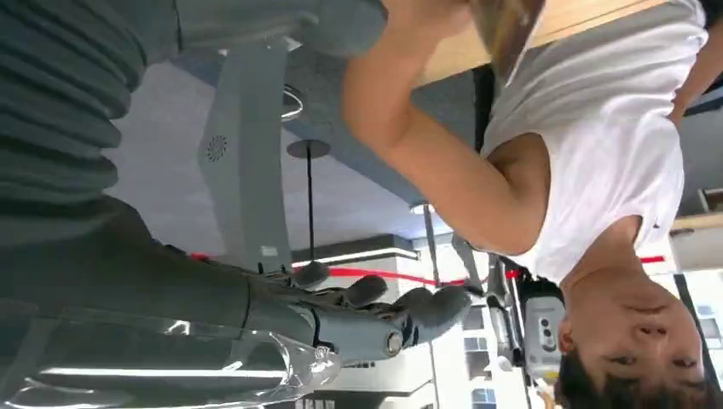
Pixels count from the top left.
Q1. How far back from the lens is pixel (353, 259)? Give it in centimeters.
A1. around 535.9 cm

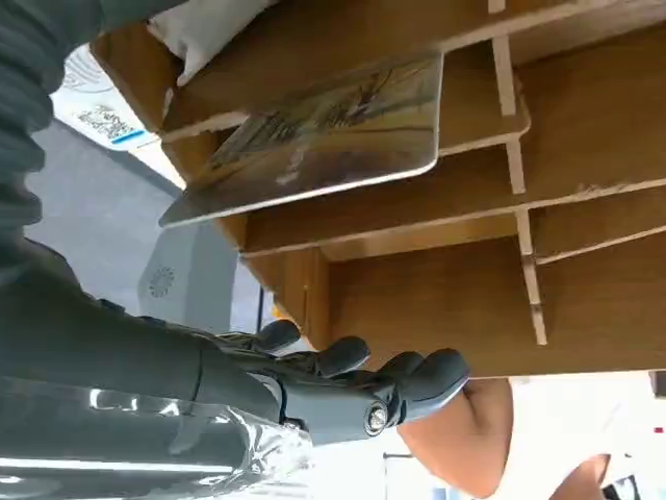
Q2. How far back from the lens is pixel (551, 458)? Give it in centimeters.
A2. around 67.8 cm

